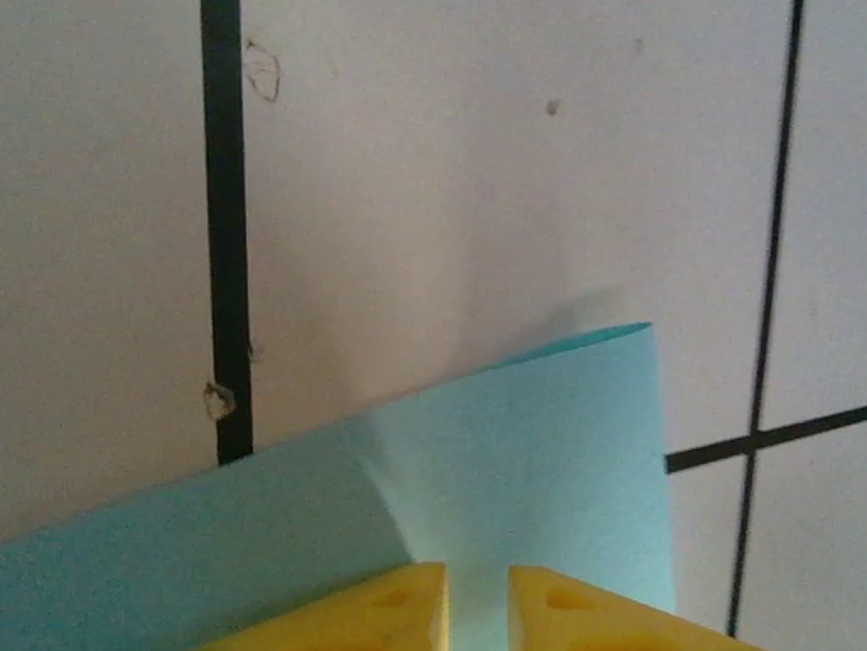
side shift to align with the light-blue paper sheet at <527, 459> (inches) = right by 0.3
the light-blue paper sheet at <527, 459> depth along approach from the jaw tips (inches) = 0.5
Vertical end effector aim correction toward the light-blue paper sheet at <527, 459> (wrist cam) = up
